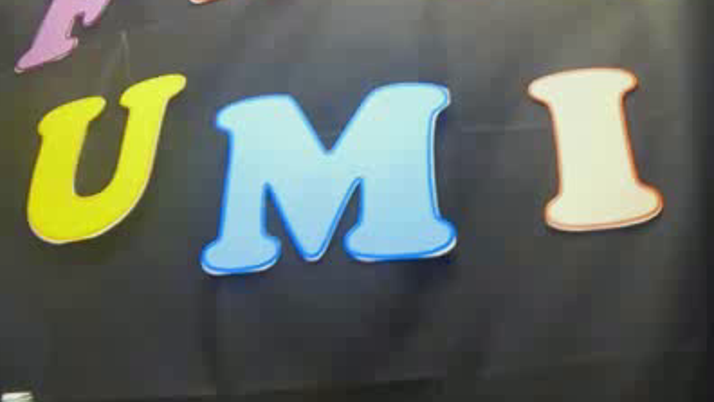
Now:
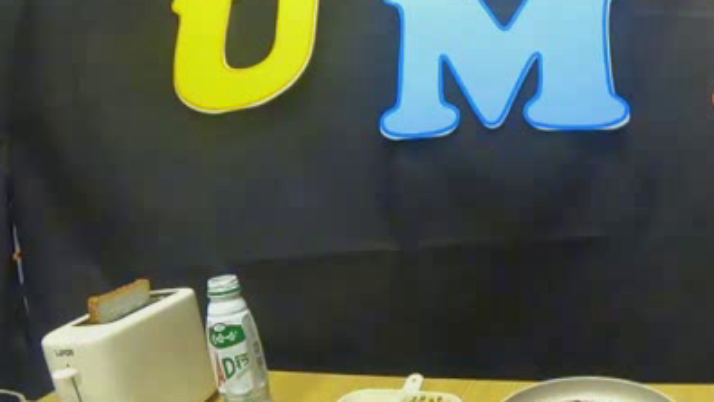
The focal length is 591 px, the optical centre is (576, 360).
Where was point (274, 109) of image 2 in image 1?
[110, 240]
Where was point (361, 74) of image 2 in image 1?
[189, 205]
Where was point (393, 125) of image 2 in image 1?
[215, 259]
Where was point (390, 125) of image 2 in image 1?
[212, 259]
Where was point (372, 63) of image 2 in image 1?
[200, 194]
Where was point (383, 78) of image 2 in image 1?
[209, 209]
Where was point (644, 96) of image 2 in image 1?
[472, 217]
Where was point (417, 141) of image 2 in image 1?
[238, 276]
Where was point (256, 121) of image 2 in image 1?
[93, 253]
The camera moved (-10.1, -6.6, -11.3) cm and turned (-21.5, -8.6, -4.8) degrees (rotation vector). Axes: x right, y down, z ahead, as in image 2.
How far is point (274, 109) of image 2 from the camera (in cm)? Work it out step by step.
Same point in image 1: (110, 240)
Lens distortion: too large to triangulate
Estimated depth ≈ 71.7 cm
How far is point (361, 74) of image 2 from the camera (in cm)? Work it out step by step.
Same point in image 1: (189, 205)
Lens distortion: too large to triangulate
Estimated depth ≈ 71.0 cm
